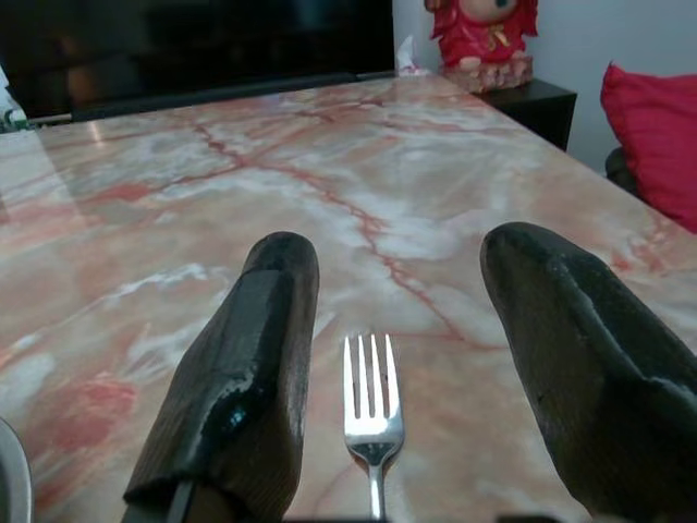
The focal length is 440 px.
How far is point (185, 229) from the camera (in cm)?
34.7
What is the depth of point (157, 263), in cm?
30.8
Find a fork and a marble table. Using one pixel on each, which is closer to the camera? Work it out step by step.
Fork: pixel (371, 418), depth: about 17.6 cm
Marble table: pixel (218, 218), depth: about 35.8 cm
Compare the depths: 17.6 < 35.8
Closer to the camera: fork
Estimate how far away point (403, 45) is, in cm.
129.7
